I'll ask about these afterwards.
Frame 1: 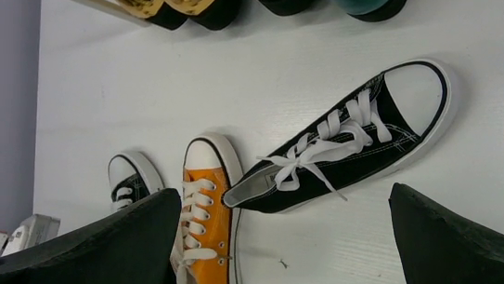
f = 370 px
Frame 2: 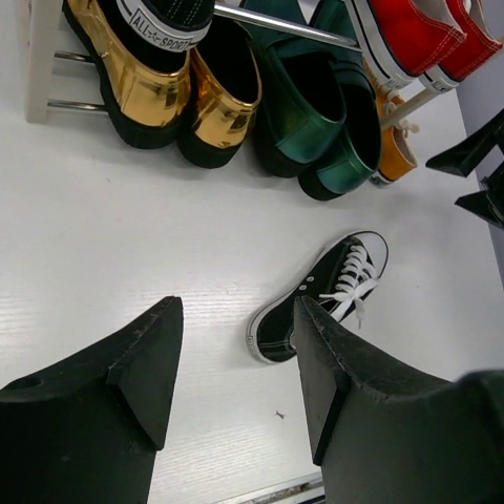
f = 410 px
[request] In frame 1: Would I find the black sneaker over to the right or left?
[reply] right
